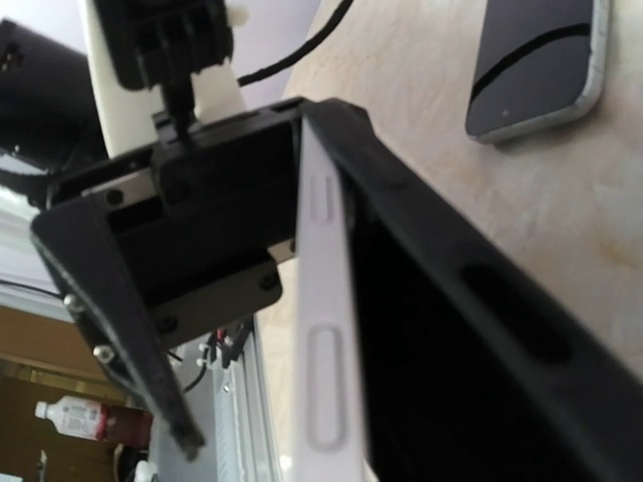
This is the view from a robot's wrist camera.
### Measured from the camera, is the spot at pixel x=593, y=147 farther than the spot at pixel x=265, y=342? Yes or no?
No

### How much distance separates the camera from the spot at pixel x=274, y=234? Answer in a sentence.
The camera's distance to the spot at pixel x=274, y=234 comes out to 0.183 m.

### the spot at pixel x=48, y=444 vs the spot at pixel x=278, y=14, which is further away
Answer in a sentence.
Between the spot at pixel x=278, y=14 and the spot at pixel x=48, y=444, the one that lies farther from the camera is the spot at pixel x=48, y=444.

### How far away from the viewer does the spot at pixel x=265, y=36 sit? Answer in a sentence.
The spot at pixel x=265, y=36 has a depth from the camera of 0.652 m.

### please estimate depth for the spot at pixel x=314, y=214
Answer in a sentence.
The picture puts the spot at pixel x=314, y=214 at a depth of 0.087 m.

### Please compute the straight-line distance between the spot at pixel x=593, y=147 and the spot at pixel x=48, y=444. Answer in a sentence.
A straight line from the spot at pixel x=593, y=147 to the spot at pixel x=48, y=444 would be 3.893 m long.

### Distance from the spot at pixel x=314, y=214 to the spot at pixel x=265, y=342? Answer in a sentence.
The spot at pixel x=314, y=214 lies at a distance from the spot at pixel x=265, y=342 of about 0.366 m.

